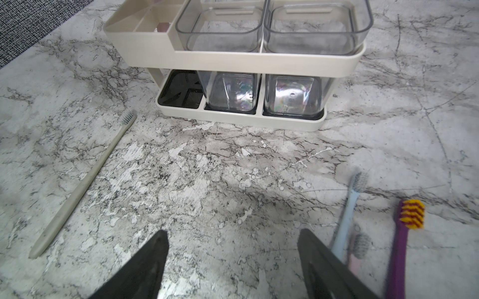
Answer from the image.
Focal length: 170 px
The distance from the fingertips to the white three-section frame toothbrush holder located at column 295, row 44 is 14cm.
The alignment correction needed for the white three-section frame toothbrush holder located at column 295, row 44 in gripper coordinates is 5cm to the right and 10cm up.
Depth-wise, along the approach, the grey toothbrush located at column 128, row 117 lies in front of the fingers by 18cm.
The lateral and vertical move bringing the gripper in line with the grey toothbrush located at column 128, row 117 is 16cm to the left and 1cm up.
